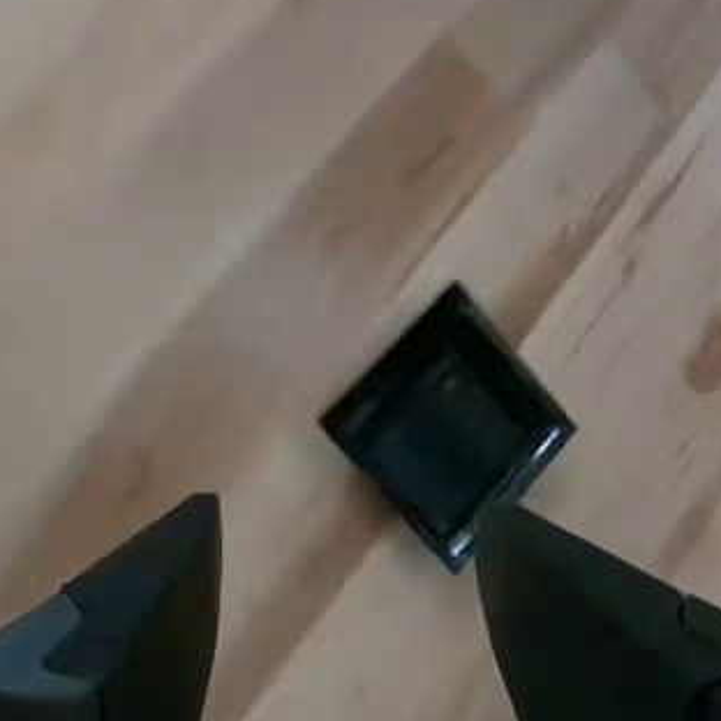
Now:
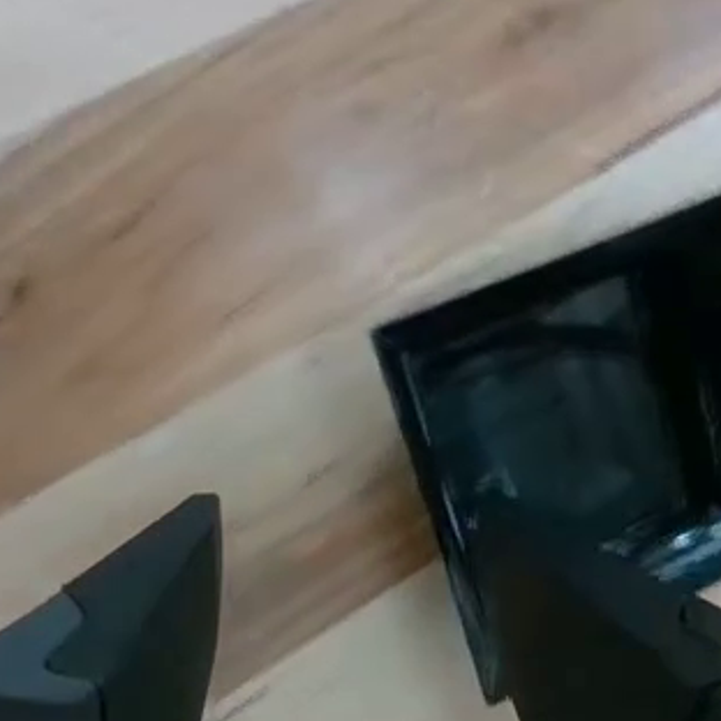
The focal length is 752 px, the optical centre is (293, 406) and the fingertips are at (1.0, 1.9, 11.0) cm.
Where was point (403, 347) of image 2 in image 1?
[332, 423]
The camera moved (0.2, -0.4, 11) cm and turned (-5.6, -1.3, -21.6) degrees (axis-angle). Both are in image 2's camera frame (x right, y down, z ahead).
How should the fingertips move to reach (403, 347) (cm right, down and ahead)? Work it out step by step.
Same point in image 1: (332, 423)
Lens distortion: small
Corrected for the turn = (332, 423) rotated by (5.6, 1.3, 21.6) degrees = (354, 368)
Parallax in x = 354 - 403 = -49 px
Pixels from centre = 354 - 293 = 61 px
Depth = (focal length × move right - pixels from centre × move ahead) / parallax = (752 × 0.2 - 61 × 11) / (-49) = (150.4 - 671) / (-49) = -520.6 / (-49) = 10.6 cm
Right of the camera = (x - centre x) × depth / focal length = (403 - 293) × 10.6 / 752 = 1.6 cm
Down from the camera = (y - centre y) × depth / focal length = (347 - 406) × 10.6 / 752 = -0.8 cm
Offset = (right, down, depth) - fingertips = (1.6, -0.8, 10.6) - (1.0, 1.9, 11.0) = (0.6, -2.7, -0.4) cm
Would the fingertips close on that exact spot? no
